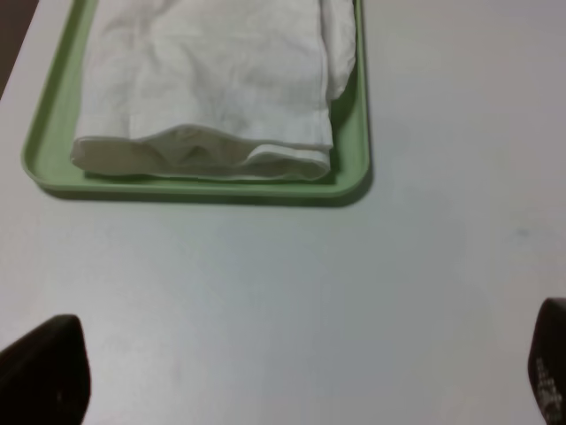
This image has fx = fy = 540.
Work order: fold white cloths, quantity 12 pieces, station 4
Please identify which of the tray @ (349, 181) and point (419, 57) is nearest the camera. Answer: tray @ (349, 181)
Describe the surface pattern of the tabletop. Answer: The tabletop is plain and pale, with no obvious pattern.
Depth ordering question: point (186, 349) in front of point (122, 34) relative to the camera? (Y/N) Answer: Y
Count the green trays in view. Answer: One tray
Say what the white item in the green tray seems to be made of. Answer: It seems to be made of soft fabric.
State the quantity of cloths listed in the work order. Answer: 12 pieces
